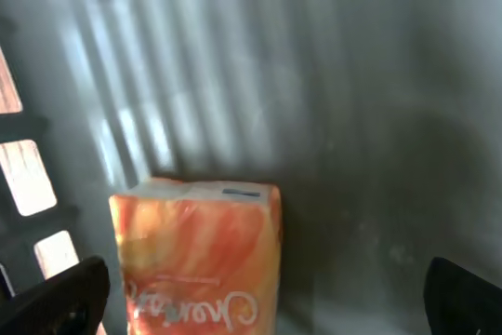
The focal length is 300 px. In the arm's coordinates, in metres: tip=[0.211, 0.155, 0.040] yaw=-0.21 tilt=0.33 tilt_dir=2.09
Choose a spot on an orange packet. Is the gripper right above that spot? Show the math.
Orange packet: at (197, 228)
Spot straight below the gripper: (258, 275)
Gap right in the image ~ -0.015 m
Gap up in the image ~ 0.018 m
Image right, in the arm's axes = (cos(yaw), sin(yaw)) = (cos(-0.21), sin(-0.21)) = (0.978, -0.208)
Image up, in the arm's axes = (-sin(yaw), cos(yaw)) = (0.208, 0.978)
Move = gap right * image right + gap up * image up = -0.015 * (0.978, -0.208) + 0.018 * (0.208, 0.978) = (-0.011, 0.021) m
New position = tip + move = (0.211, 0.155) + (-0.011, 0.021) = (0.200, 0.176) m
Length of the move = sqrt((-0.011)**2 + 0.021**2) = 0.024 m
Lined up (within 0.02 m)? 0.024 >= 0.02, so no
